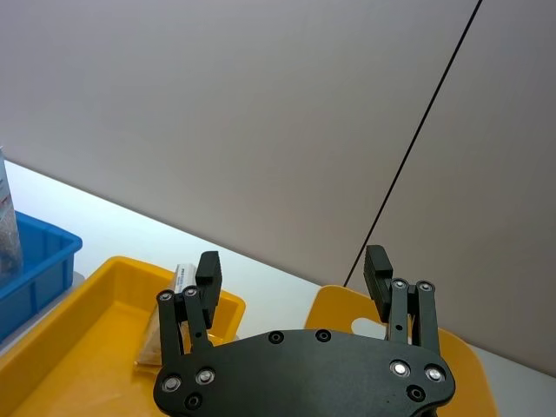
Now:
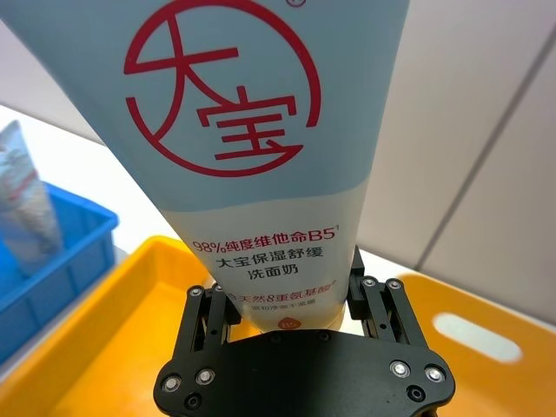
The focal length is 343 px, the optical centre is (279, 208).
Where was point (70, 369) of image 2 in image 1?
[31, 377]
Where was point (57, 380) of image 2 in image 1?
[18, 386]
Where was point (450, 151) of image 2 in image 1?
[364, 194]
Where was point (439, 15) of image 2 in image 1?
[351, 93]
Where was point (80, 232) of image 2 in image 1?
[39, 256]
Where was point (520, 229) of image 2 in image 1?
[419, 257]
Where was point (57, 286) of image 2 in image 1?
[20, 302]
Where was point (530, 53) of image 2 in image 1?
[413, 125]
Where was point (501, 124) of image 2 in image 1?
[399, 174]
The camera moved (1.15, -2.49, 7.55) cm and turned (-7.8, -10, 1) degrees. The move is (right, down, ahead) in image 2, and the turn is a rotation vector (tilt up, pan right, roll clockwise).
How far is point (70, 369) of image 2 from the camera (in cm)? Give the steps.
In image 1: (31, 377)
Lens distortion: small
Without the rotation = (31, 377) rotated by (7.8, 10, -1) degrees = (125, 312)
Parallax in y = 312 - 369 = -57 px
Pixels from centre = 312 - 208 = 104 px
Depth = (focal length · move down - pixels from centre · move ahead) / parallax = (343 · (-2.49) - 104 · 7.55) / (-57) = (-854.07 - 785.2) / (-57) = -1639.27 / (-57) = 28.8 cm
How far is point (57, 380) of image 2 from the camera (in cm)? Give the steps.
In image 1: (18, 386)
Lens distortion: small
Without the rotation = (18, 386) rotated by (7.8, 10, -1) degrees = (115, 319)
Parallax in y = 319 - 380 = -61 px
Pixels from centre = 319 - 208 = 111 px
Depth = (focal length · move down - pixels from centre · move ahead) / parallax = (343 · (-2.49) - 111 · 7.55) / (-61) = (-854.07 - 838.05) / (-61) = -1692.12 / (-61) = 27.7 cm
